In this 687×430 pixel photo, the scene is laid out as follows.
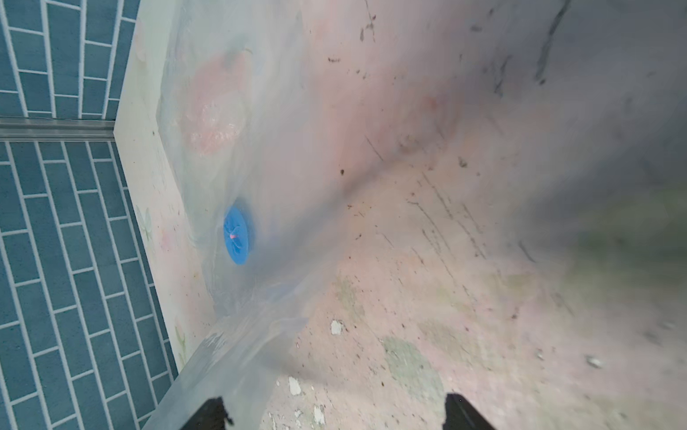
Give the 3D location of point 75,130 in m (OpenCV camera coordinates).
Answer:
(-0.566, -0.164, 0.611)

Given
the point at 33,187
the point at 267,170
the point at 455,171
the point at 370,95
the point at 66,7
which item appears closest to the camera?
the point at 455,171

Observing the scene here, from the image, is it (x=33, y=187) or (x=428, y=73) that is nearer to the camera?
(x=428, y=73)

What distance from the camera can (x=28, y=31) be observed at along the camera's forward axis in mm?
410

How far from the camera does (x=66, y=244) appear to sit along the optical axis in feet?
1.860

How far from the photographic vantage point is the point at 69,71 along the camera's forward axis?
0.493 m

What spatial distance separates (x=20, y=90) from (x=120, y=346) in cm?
46.9

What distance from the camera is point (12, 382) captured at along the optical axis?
1.535 feet

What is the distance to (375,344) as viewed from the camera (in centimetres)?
19.0

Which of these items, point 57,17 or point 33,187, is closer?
point 57,17

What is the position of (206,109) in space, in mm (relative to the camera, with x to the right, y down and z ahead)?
(-140, -100, 306)

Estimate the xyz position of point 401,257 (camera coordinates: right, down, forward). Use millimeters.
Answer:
(32, 23, 168)

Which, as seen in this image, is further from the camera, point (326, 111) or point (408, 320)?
point (326, 111)

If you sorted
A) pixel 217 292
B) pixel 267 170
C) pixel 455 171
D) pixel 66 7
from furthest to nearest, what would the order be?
pixel 66 7, pixel 217 292, pixel 267 170, pixel 455 171

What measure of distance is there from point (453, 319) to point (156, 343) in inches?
27.67

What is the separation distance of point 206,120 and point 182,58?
76 millimetres

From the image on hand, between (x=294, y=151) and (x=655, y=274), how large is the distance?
0.623ft

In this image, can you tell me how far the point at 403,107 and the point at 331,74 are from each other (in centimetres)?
5.5

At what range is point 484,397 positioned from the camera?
14.5 cm

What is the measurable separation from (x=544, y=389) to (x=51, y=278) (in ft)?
2.528

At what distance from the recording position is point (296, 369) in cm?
26.1

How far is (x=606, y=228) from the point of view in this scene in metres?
0.109

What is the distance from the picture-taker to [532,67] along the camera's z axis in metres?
0.118
